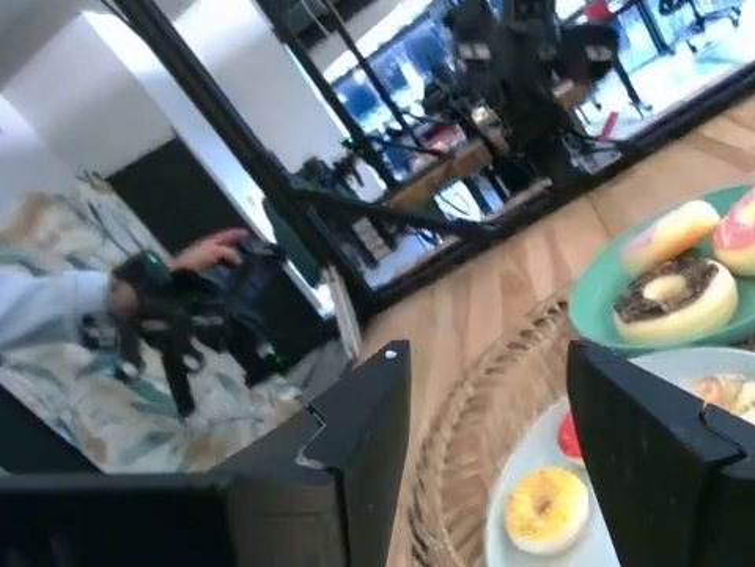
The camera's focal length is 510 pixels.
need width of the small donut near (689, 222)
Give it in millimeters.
29 mm

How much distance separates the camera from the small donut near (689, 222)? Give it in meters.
0.373 m

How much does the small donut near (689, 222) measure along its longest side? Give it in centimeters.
7.7 cm

